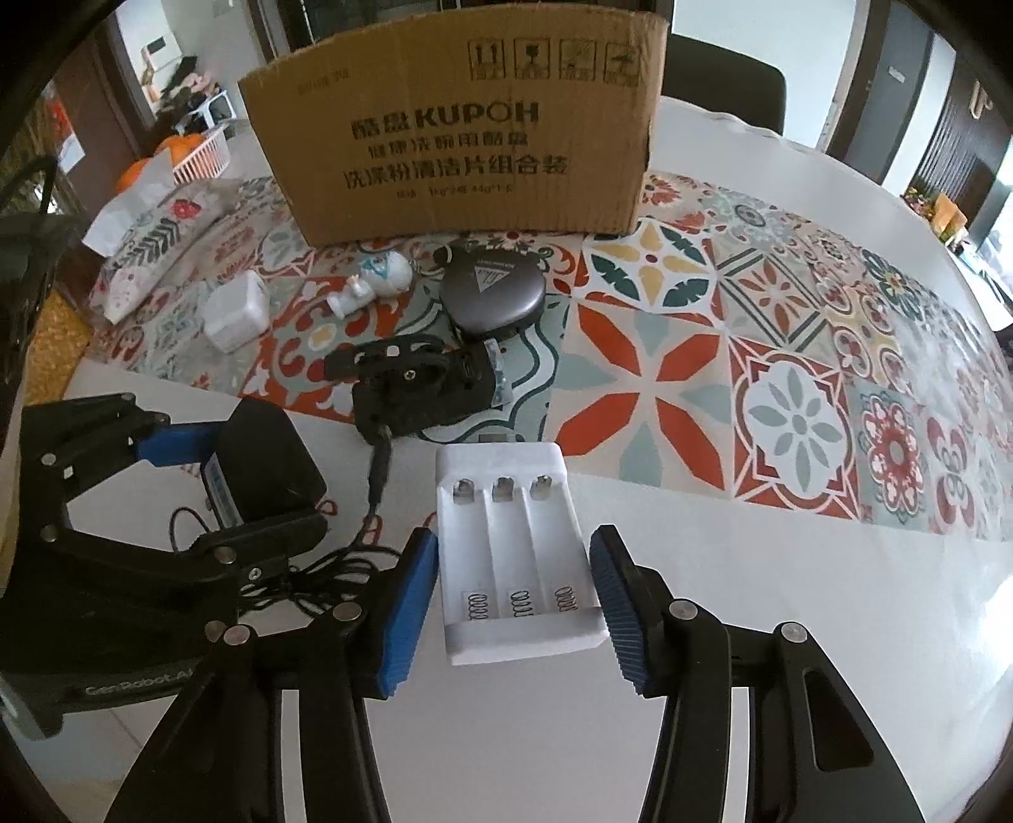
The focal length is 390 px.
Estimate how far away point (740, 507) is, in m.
0.156
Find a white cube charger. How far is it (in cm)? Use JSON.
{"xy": [238, 311], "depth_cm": 19.1}
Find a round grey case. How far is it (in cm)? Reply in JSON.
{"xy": [494, 294], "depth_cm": 17.8}
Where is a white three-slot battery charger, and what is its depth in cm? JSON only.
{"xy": [513, 544], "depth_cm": 12.1}
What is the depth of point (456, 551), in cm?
11.9
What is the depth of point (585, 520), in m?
0.159
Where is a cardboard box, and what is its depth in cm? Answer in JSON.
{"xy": [456, 139], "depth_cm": 16.6}
